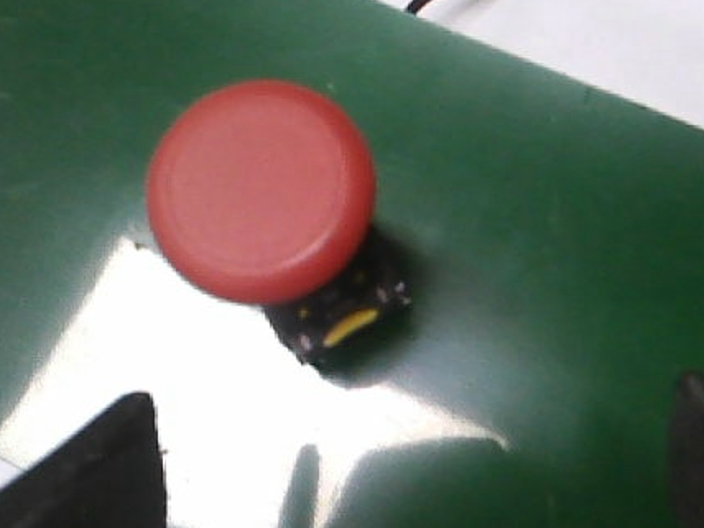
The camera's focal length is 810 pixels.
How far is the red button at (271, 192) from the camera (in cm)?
13.2
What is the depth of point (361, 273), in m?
0.18
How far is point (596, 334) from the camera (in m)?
0.20
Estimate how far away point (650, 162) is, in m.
0.21
